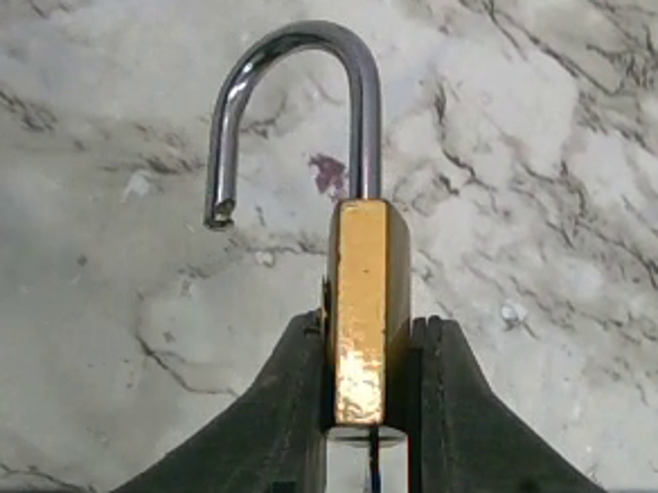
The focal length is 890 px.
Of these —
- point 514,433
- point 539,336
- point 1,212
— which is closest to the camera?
point 514,433

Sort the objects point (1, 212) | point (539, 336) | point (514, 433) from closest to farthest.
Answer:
point (514, 433), point (1, 212), point (539, 336)

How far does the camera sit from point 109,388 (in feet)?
0.712

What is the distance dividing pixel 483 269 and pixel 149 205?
8.6 centimetres

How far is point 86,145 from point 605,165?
0.444ft

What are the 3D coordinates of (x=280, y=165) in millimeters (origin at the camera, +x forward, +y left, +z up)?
(224, 12, 20)

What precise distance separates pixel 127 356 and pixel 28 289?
2.8 cm

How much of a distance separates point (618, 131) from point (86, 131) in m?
0.140

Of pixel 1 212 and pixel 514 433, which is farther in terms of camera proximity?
pixel 1 212

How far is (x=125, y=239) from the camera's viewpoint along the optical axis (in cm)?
21.8

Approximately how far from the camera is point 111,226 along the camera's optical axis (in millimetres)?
217

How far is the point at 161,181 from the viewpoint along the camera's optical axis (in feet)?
0.720

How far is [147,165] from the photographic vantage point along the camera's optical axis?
21.9cm

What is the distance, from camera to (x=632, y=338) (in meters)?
0.239

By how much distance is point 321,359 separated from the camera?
126mm

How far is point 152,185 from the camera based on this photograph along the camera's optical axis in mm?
219

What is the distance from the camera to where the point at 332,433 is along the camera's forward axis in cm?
11.5

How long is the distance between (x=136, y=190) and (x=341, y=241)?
0.109m

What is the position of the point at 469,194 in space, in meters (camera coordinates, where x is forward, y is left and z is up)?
(0.232, -0.037, 0.014)

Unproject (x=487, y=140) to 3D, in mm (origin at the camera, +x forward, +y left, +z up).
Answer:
(233, -43, 28)

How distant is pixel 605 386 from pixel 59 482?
0.141 metres
